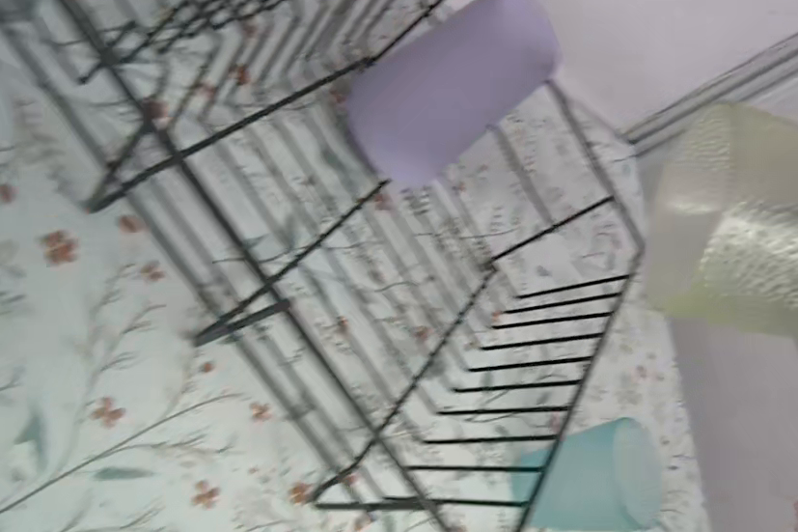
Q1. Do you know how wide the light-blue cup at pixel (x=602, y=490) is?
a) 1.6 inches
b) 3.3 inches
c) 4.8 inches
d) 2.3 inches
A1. b)

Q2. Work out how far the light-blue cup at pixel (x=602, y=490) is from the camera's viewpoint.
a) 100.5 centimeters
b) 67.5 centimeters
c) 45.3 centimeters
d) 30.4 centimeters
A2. c)

